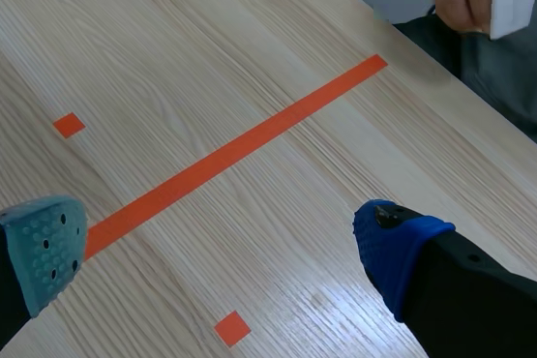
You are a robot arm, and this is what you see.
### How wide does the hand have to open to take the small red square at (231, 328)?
1.9 centimeters

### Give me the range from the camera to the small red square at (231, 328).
27.7 centimeters

